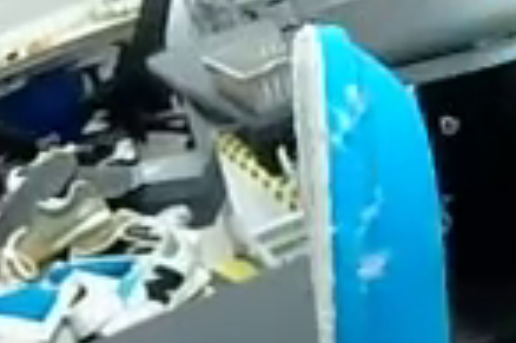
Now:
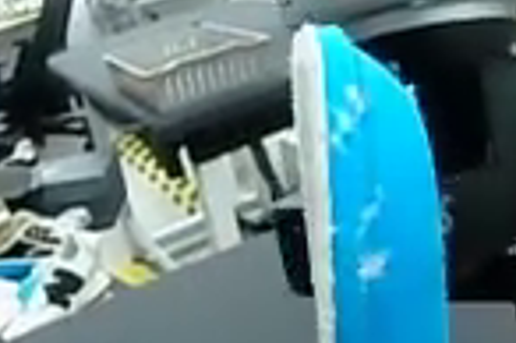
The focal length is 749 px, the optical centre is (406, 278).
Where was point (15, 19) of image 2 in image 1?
[114, 19]
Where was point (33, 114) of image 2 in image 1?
[135, 112]
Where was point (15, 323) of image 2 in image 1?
[115, 319]
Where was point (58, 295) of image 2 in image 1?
[158, 291]
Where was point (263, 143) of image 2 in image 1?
hidden
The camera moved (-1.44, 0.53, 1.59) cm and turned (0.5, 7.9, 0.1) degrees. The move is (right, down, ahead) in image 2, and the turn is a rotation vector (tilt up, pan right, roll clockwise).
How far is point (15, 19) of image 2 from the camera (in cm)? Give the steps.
Same point in image 1: (114, 19)
Lens distortion: too large to triangulate
Estimated depth ≈ 349.3 cm
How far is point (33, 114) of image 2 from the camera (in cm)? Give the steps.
Same point in image 1: (135, 112)
Lens distortion: too large to triangulate
Estimated depth ≈ 335.1 cm
